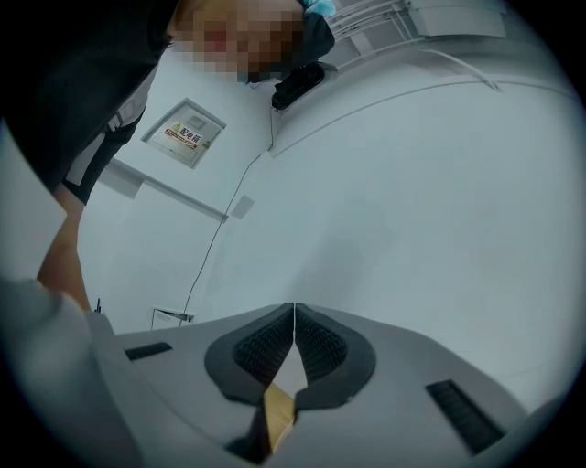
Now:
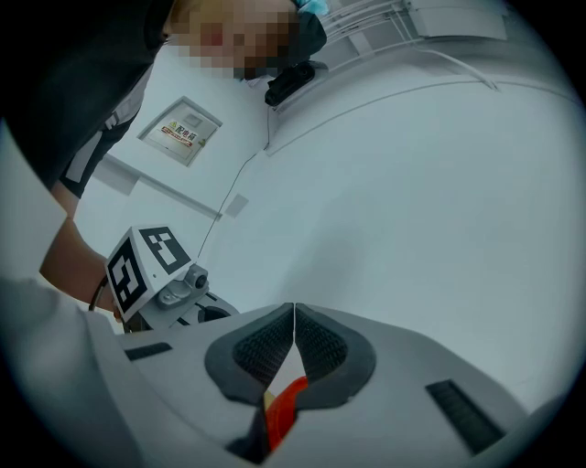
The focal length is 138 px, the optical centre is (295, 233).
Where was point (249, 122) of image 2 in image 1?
[252, 123]
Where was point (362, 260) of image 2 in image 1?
[375, 260]
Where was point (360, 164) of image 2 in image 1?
[368, 165]
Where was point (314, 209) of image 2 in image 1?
[325, 211]
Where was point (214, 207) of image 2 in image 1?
[220, 208]
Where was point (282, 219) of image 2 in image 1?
[291, 221]
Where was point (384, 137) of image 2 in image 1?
[391, 139]
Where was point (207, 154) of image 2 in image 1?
[211, 155]
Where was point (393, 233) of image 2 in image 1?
[404, 233]
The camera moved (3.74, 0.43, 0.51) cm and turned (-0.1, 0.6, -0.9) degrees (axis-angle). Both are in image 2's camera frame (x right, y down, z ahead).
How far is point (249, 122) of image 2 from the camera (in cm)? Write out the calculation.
Match in image 1: (252, 123)
Lens distortion: too large to triangulate
Depth by eye ≈ 112.6 cm
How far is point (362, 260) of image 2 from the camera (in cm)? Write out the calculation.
Match in image 1: (375, 260)
Lens distortion: too large to triangulate
Depth by eye ≈ 34.3 cm
